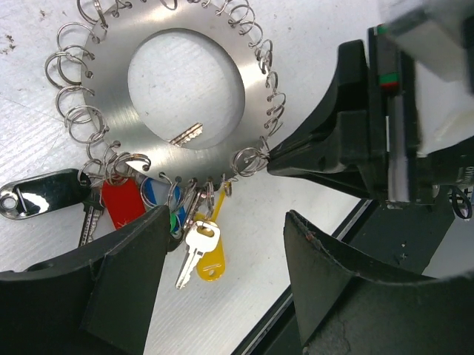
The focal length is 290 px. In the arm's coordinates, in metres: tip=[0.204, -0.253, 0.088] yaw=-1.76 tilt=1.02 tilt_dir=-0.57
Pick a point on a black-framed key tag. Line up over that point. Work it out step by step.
Black-framed key tag: pixel (40, 195)
Going straight down, the gripper lands at: (181, 206)
Offset right in the image ≈ -0.085 m
Offset up in the image ≈ 0.008 m
Image right, in the arm's axes = (cos(yaw), sin(yaw)) = (cos(-1.76), sin(-1.76)) = (-0.188, -0.982)
Image up, in the arm's axes = (-sin(yaw), cos(yaw)) = (0.982, -0.188)
Move = offset right × image right + offset up × image up = -0.085 × (-0.188, -0.982) + 0.008 × (0.982, -0.188) = (0.024, 0.082) m
Target = tip + move = (0.204, -0.253) + (0.024, 0.082) = (0.228, -0.171) m
Distance to move = √(0.024² + 0.082²) = 0.085 m
Lined up already (within 0.02 m)? 0.085 ≥ 0.02, so no
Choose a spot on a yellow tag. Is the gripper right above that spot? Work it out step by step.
Yellow tag: pixel (211, 266)
Going straight down, the gripper lands at: (181, 206)
Offset right in the image ≈ 0.026 m
Offset up in the image ≈ -0.047 m
Image right, in the arm's axes = (cos(yaw), sin(yaw)) = (cos(-1.76), sin(-1.76)) = (-0.188, -0.982)
Image up, in the arm's axes = (-sin(yaw), cos(yaw)) = (0.982, -0.188)
Move = offset right × image right + offset up × image up = 0.026 × (-0.188, -0.982) + (-0.047) × (0.982, -0.188) = (-0.051, -0.017) m
Target = tip + move = (0.204, -0.253) + (-0.051, -0.017) = (0.153, -0.270) m
Distance to move = √((-0.051)² + (-0.017)²) = 0.054 m
Lined up (within 0.02 m)? 0.054 ≥ 0.02, so no
